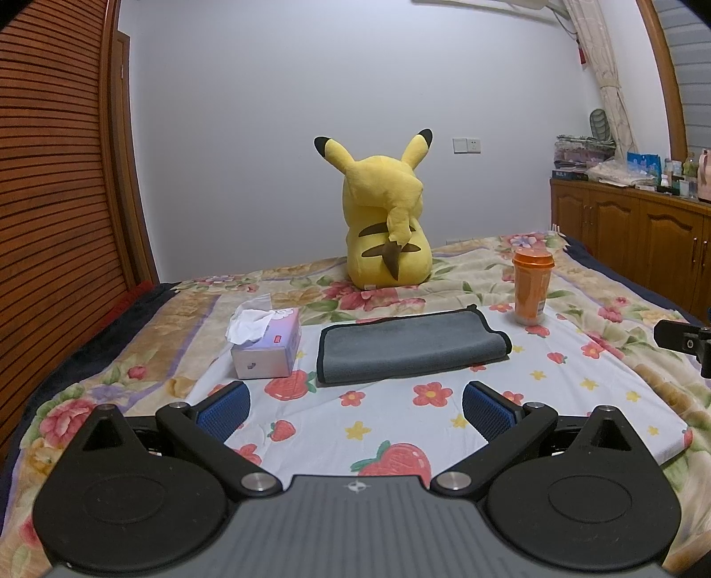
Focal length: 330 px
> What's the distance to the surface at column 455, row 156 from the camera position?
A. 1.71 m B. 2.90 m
A.
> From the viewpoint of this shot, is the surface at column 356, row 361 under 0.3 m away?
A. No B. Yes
A.
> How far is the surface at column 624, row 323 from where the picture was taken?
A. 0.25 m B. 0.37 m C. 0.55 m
C.
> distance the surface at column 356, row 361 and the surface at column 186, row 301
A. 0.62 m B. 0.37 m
A.
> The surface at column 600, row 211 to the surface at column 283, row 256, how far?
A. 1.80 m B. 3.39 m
A.
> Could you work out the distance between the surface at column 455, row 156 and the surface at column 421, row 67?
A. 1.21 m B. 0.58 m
B.
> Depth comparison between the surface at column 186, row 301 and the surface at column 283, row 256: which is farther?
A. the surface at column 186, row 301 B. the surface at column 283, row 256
B.
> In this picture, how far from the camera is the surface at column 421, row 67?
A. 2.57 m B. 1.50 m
B.
